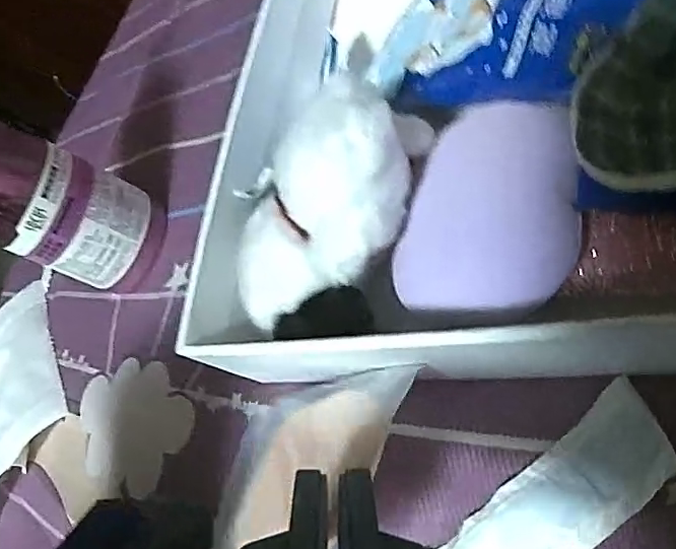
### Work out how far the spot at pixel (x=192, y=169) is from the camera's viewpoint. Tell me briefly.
About 311 mm from the camera.

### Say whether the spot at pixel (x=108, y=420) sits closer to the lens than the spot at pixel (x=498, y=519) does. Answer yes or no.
no

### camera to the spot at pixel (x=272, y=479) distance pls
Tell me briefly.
Somewhere near 151 mm.

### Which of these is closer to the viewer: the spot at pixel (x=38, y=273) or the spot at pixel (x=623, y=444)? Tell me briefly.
Going with the spot at pixel (x=623, y=444).

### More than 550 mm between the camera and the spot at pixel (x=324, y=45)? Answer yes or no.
no

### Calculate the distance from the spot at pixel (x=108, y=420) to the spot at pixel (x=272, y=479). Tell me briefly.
roughly 156 mm

